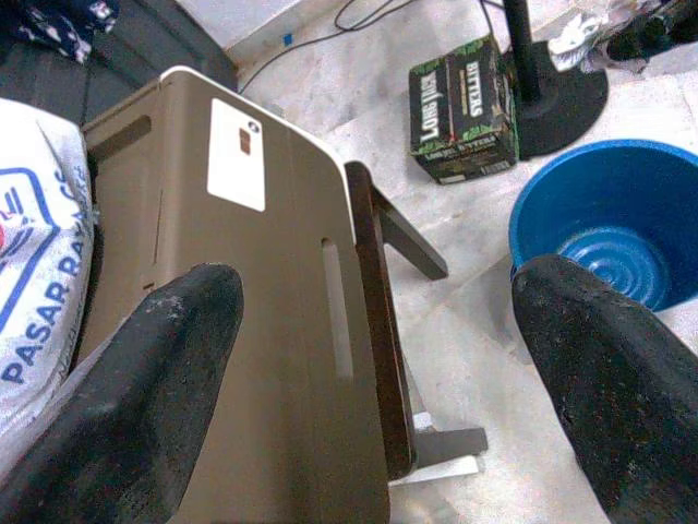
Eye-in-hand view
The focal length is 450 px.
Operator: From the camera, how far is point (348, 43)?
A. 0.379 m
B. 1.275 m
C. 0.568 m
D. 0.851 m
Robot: B. 1.275 m
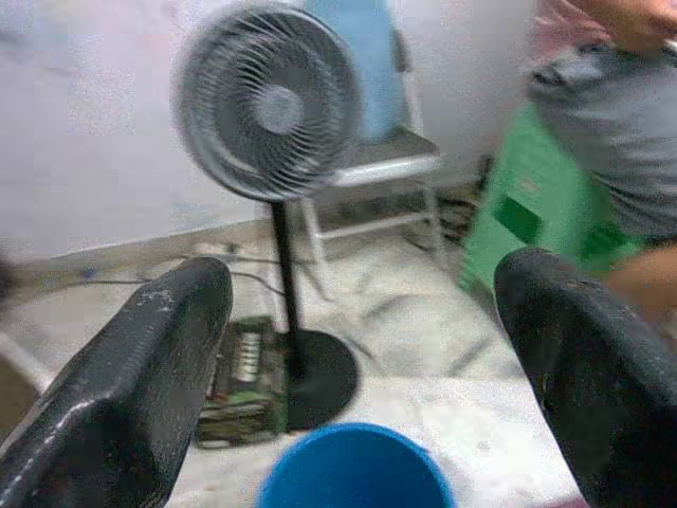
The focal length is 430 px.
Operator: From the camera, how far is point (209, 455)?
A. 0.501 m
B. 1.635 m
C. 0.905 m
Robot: C. 0.905 m
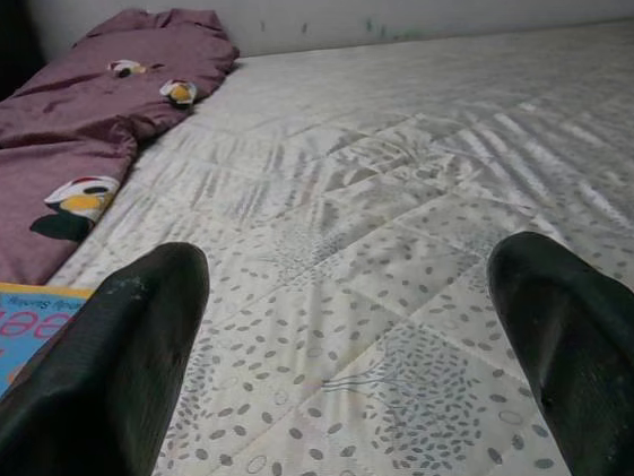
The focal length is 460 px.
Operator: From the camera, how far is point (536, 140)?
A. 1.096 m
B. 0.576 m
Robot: B. 0.576 m
